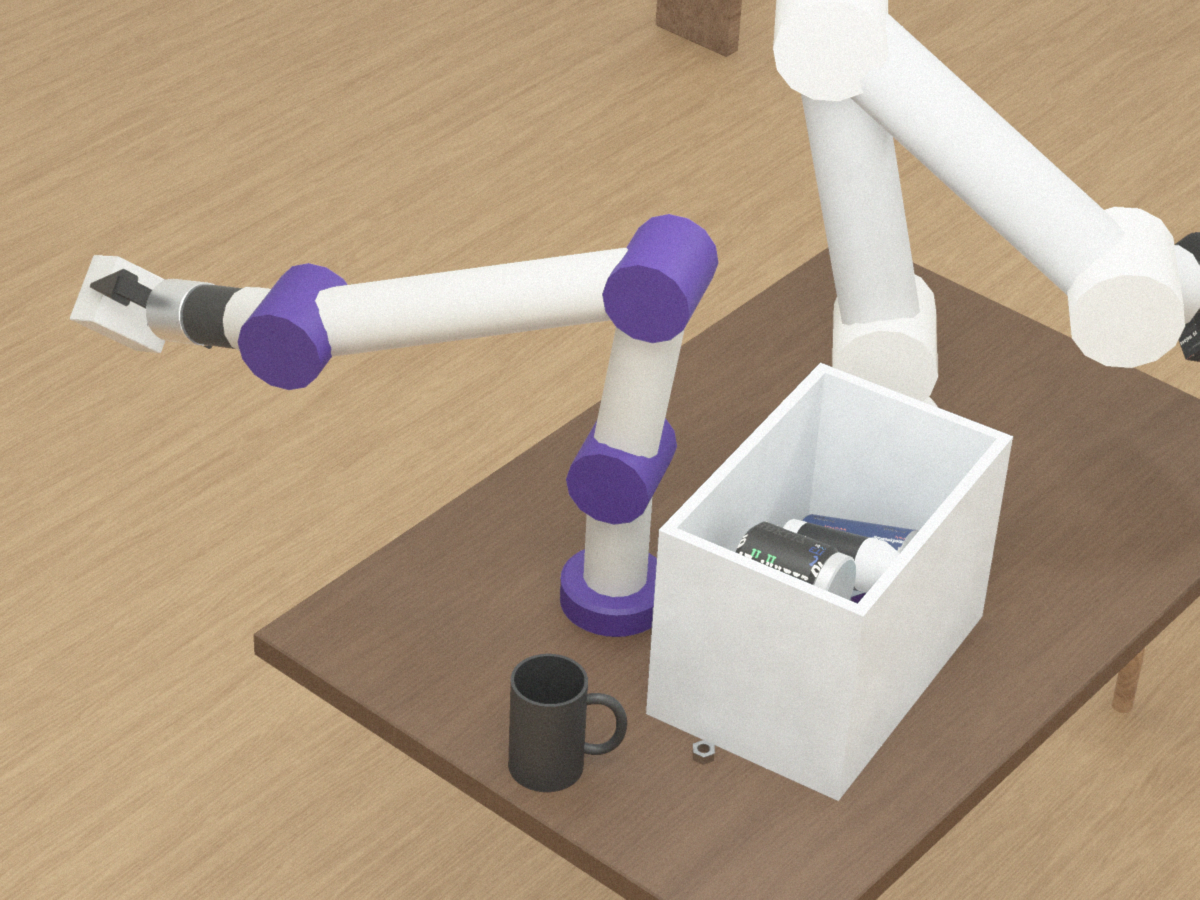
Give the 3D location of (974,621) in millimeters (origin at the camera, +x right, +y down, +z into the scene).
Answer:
(360, 165, 2616)

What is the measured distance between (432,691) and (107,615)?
1.267 metres

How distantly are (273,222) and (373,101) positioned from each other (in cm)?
41.8

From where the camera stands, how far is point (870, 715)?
7.940 feet

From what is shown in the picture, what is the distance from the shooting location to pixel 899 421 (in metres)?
2.548

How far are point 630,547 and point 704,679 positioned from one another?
0.555ft

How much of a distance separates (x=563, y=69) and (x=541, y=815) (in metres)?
2.675

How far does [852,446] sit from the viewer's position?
8.515ft

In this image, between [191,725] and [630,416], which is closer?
[630,416]

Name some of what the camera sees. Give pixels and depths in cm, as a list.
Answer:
- mug (553, 722): 236.9 cm

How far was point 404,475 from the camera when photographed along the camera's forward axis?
3.943 meters

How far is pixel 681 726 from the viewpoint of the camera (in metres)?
2.490

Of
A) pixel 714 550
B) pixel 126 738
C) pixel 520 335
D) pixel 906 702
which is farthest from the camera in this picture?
pixel 520 335

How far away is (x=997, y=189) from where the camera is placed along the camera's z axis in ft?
8.270

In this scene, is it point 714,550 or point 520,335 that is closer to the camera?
point 714,550

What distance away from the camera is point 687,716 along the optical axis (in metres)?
2.478

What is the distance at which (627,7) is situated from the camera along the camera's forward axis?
5.068m

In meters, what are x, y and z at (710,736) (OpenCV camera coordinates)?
(0.101, 0.261, 2.475)
